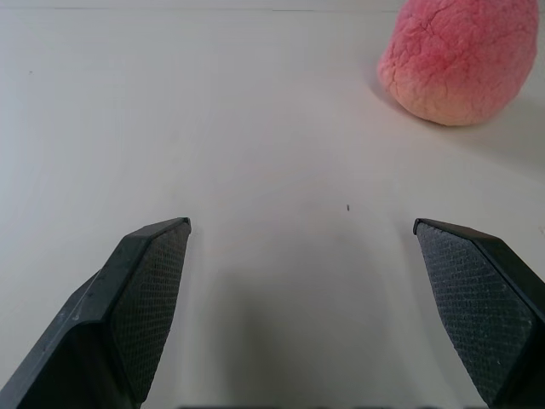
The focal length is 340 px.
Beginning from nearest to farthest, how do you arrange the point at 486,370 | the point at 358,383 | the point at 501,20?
1. the point at 486,370
2. the point at 358,383
3. the point at 501,20

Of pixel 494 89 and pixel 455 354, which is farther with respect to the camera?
pixel 494 89

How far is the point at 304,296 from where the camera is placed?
10.7 cm

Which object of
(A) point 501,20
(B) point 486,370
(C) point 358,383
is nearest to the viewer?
(B) point 486,370

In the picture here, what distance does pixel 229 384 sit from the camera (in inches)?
3.60

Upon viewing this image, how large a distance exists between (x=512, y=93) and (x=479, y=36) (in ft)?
0.104

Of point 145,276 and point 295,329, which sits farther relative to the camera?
point 295,329

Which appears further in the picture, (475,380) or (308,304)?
(308,304)

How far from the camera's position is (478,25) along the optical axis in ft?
0.426

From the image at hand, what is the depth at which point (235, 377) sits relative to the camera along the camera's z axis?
0.303ft

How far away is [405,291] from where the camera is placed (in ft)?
0.356

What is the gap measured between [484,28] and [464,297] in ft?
0.369

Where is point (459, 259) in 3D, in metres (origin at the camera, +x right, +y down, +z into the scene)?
(0.044, 0.013, 0.079)

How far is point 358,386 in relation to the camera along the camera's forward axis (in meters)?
0.092

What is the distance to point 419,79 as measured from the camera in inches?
5.80

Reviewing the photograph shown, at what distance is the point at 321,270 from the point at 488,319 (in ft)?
0.174

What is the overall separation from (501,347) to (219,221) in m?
0.089

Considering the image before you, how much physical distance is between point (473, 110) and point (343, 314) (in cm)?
11.1

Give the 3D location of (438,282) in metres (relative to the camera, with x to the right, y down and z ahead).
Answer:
(0.044, 0.021, 0.089)

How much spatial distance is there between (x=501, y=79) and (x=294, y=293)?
4.83 inches

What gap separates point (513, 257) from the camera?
2.68 inches

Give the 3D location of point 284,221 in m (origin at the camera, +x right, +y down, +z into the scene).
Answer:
(0.004, 0.006, 0.123)

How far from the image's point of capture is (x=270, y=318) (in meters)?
0.103
